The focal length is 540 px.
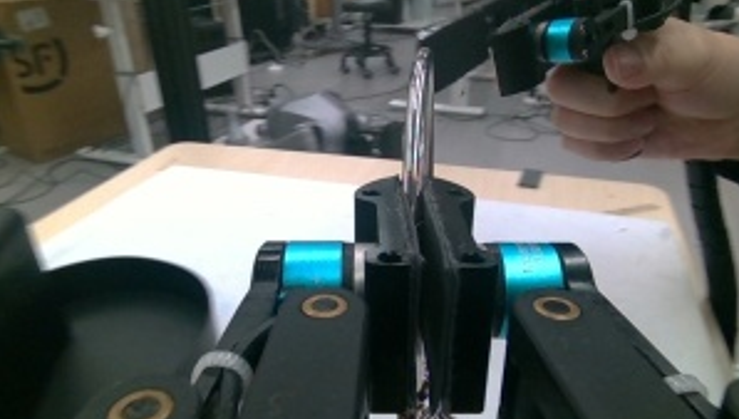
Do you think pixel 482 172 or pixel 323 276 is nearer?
pixel 323 276

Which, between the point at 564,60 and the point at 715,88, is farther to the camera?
the point at 715,88

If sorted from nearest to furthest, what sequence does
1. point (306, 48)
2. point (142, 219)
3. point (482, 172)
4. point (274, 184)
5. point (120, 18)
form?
point (142, 219)
point (274, 184)
point (482, 172)
point (120, 18)
point (306, 48)

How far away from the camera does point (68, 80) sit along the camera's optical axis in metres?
2.321

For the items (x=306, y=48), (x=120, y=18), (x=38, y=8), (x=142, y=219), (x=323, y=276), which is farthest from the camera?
(x=306, y=48)

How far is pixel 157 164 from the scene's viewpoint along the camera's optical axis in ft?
2.129

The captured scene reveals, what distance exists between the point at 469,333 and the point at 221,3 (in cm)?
279.6

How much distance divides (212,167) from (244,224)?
18.1 cm

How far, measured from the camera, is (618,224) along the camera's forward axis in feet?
1.486

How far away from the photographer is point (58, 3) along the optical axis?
2.224 metres

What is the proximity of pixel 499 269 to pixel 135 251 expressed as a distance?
1.348 ft

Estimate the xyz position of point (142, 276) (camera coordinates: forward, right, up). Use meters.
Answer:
(0.370, -0.158, -0.046)

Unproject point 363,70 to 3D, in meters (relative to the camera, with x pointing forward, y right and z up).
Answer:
(3.498, -0.042, 0.897)

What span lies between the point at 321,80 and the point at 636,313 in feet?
10.325

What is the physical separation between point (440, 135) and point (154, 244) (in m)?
2.106

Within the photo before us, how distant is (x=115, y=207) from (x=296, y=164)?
199mm

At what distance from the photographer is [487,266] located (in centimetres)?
8.2

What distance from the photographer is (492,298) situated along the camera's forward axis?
0.083m

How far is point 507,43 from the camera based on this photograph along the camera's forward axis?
0.246 metres

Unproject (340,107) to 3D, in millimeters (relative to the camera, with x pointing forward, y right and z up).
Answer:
(2072, -111, 389)

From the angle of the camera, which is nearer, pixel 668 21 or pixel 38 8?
pixel 668 21

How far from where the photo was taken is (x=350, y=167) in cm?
60.6

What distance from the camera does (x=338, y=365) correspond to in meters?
0.060
